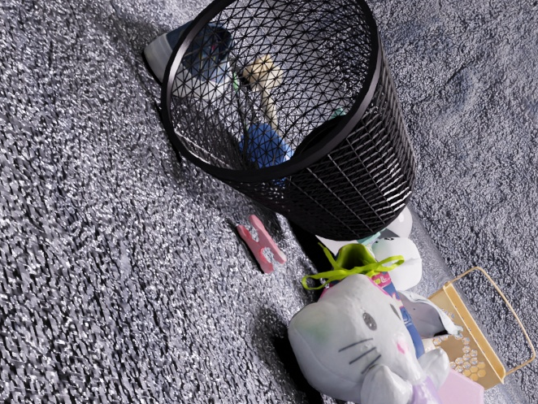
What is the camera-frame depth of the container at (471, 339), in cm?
125.6
